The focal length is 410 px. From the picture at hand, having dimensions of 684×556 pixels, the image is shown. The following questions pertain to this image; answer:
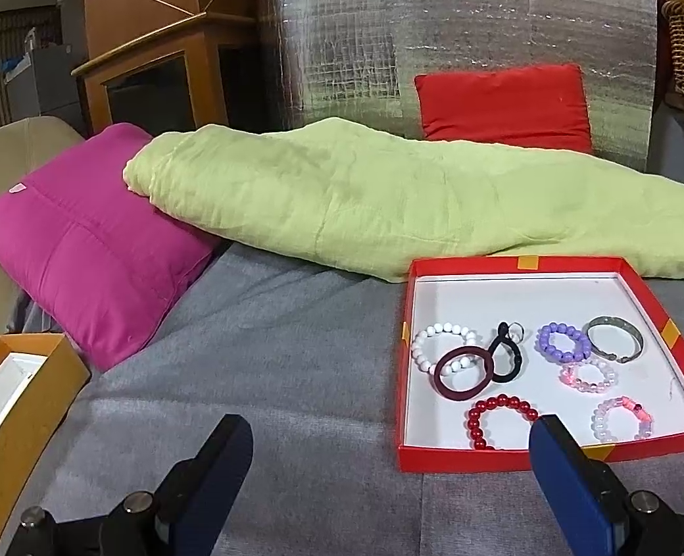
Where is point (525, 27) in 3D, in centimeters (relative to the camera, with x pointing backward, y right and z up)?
(-76.2, 41.6, 61.9)

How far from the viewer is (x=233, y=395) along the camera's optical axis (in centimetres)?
34.4

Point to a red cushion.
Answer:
(504, 107)

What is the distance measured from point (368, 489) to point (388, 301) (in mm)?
230

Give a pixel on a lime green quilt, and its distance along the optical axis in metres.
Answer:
[427, 202], 0.464 metres

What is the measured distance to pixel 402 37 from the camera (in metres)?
0.857

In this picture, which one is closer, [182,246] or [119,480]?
[119,480]

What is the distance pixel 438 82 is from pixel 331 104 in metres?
0.288

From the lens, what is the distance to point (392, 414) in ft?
1.005

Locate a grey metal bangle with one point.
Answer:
(613, 339)

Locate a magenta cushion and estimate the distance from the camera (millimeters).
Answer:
[86, 241], 445 millimeters

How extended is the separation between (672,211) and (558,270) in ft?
0.667

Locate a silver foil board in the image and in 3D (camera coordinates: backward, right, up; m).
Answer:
(454, 30), at (-0.817, 0.252, 0.607)

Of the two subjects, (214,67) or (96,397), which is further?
(214,67)

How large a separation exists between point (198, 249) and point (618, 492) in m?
0.540

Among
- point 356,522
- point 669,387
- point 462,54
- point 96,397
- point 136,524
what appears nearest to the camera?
point 136,524

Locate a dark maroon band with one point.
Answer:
(463, 373)

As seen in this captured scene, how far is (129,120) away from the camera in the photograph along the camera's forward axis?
2.953 ft

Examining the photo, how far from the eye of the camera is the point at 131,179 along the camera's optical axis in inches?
18.99

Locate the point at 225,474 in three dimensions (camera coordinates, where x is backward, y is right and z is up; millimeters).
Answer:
(-92, -31, -49)

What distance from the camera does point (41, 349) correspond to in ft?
1.258

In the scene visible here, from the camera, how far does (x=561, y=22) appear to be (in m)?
0.721

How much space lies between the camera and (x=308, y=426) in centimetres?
30.5
